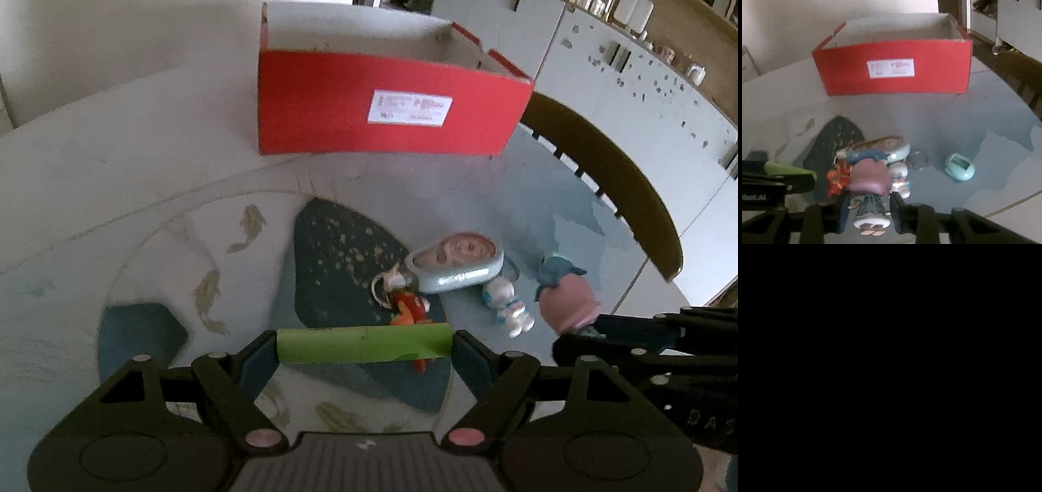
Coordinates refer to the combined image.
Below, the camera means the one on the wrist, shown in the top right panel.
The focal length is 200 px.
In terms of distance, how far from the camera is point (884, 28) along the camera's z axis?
470mm

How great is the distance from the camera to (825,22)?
1.056 metres

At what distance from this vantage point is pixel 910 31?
1.539ft

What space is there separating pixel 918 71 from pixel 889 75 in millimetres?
51

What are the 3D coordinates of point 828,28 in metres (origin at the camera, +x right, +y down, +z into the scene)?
(-0.370, -0.582, 1.083)

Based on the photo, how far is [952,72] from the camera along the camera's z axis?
32.1 centimetres

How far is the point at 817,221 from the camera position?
0.077m

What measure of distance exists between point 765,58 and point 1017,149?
137.4 centimetres

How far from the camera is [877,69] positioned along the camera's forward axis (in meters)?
0.334

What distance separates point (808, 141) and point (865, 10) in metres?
1.043

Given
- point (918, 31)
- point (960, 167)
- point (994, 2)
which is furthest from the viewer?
point (994, 2)

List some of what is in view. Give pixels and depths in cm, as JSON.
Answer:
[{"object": "pink-capped figurine", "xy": [870, 189], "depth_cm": 14.2}, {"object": "red box", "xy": [894, 71], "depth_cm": 33.4}, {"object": "tabletop", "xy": [1022, 159], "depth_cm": 23.2}]

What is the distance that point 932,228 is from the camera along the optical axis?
0.247 feet

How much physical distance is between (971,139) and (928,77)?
129mm

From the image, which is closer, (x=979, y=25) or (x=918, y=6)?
(x=918, y=6)

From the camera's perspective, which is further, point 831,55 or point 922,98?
point 922,98

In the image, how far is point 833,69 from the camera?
341mm

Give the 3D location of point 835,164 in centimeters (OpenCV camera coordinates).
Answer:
(-7.6, 5.6, 25.7)
